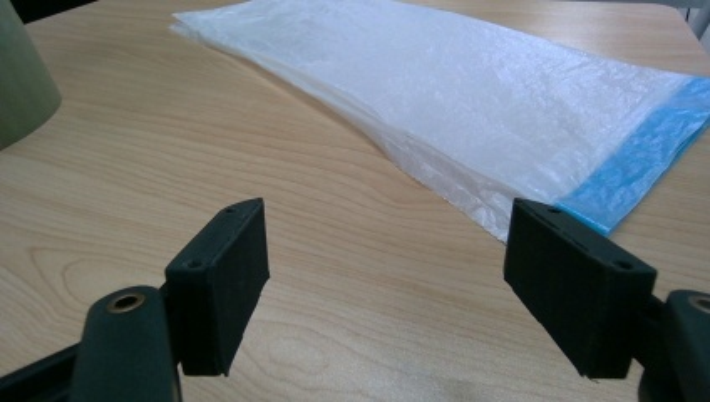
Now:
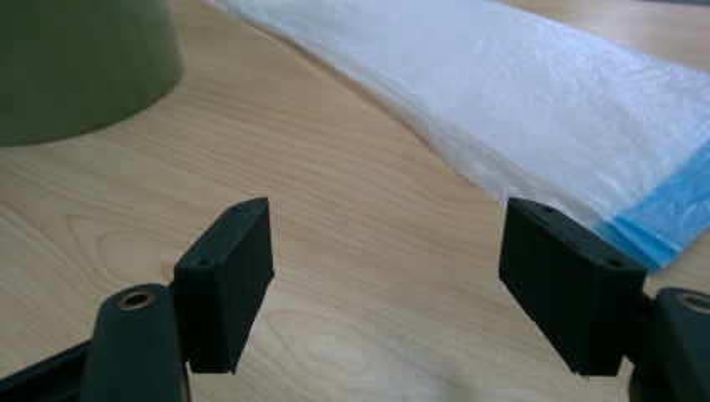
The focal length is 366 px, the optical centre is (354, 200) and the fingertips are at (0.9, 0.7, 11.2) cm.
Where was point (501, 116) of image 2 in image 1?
[450, 119]
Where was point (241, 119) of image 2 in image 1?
[201, 141]
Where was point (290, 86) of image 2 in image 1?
[249, 104]
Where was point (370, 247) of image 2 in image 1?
[328, 253]
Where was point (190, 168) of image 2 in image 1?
[152, 192]
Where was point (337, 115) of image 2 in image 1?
[296, 130]
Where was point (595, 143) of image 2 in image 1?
[536, 137]
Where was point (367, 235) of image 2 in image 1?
[325, 242]
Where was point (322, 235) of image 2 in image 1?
[282, 246]
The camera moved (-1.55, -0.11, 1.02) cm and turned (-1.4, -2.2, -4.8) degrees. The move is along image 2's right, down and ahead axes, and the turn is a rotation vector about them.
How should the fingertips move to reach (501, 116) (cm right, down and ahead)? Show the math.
Match in image 1: (450, 119)
Lens distortion: small
Corrected for the turn = (450, 119) rotated by (1.4, 2.2, 4.8) degrees = (473, 118)
Shift in x = 473 - 501 = -28 px
Pixels from centre = 473 - 354 = 119 px
Depth = (focal length * move right - pixels from centre * move ahead) / shift = (366 * (-1.55) - 119 * 1.02) / (-28) = (-567.3 - 121.38) / (-28) = -688.68 / (-28) = 24.6 cm
Right of the camera = (x - centre x) * depth / focal length = (501 - 354) * 24.6 / 366 = 9.9 cm
Down from the camera = (y - centre y) * depth / focal length = (116 - 200) * 24.6 / 366 = -5.6 cm
From the fingertips = (right, down, depth) - fingertips = (9.9, -5.6, 24.6) - (0.9, 0.7, 11.2) = (9.0, -6.3, 13.4) cm
Between the fingers? no
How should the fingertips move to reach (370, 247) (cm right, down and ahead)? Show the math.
Match in image 1: (328, 253)
Lens distortion: small
Corrected for the turn = (328, 253) rotated by (1.4, 2.2, 4.8) degrees = (338, 242)
Shift in x = 338 - 370 = -32 px
Pixels from centre = 338 - 354 = -16 px
Depth = (focal length * move right - pixels from centre * move ahead) / shift = (366 * (-1.55) - (-16) * 1.02) / (-32) = (-567.3 - (-16.32)) / (-32) = -550.98 / (-32) = 17.2 cm
Right of the camera = (x - centre x) * depth / focal length = (370 - 354) * 17.2 / 366 = 0.8 cm
Down from the camera = (y - centre y) * depth / focal length = (247 - 200) * 17.2 / 366 = 2.2 cm
From the fingertips = (right, down, depth) - fingertips = (0.8, 2.2, 17.2) - (0.9, 0.7, 11.2) = (-0.1, 1.5, 6.0) cm
Between the fingers? no
